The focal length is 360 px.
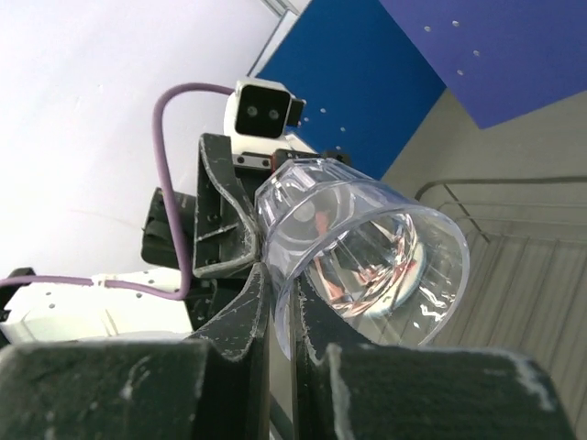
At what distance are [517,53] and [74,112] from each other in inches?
28.87

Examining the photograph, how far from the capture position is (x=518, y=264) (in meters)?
0.421

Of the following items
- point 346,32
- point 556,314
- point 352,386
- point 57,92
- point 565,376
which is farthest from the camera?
point 57,92

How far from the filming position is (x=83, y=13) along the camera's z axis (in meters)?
0.649

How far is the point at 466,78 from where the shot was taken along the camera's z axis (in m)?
0.516

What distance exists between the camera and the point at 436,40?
485 mm

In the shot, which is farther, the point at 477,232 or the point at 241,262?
the point at 477,232

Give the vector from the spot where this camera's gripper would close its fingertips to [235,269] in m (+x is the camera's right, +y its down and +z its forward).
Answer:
(-0.030, 0.006, 0.059)

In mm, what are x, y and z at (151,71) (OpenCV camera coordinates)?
(-283, -303, 714)

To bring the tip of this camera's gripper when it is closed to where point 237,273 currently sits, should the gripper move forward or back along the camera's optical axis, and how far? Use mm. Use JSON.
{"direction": "forward", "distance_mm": 66}

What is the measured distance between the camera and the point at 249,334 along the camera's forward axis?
7.9cm

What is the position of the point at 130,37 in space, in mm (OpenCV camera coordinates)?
(-314, -360, 687)

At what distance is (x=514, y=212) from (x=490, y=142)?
0.147 metres

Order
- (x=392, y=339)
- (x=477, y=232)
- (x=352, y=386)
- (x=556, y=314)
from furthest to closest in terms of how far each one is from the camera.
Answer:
(x=477, y=232) > (x=556, y=314) > (x=392, y=339) > (x=352, y=386)

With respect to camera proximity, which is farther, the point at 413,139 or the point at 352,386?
the point at 413,139

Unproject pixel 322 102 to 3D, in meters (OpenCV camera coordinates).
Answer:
(0.051, -0.214, 0.636)

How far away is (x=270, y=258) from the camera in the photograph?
0.146 metres

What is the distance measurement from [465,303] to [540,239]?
0.114 metres

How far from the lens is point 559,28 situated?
42.8cm

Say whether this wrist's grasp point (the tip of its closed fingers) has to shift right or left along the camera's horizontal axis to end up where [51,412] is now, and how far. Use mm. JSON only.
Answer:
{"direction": "left", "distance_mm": 17}

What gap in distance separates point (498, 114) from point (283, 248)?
546 mm

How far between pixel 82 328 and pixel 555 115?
640mm

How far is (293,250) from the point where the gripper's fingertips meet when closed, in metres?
0.017

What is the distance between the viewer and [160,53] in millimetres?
715

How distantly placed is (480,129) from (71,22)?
74.3 centimetres

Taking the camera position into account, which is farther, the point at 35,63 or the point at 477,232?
the point at 35,63

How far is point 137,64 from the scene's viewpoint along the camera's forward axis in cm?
70.0
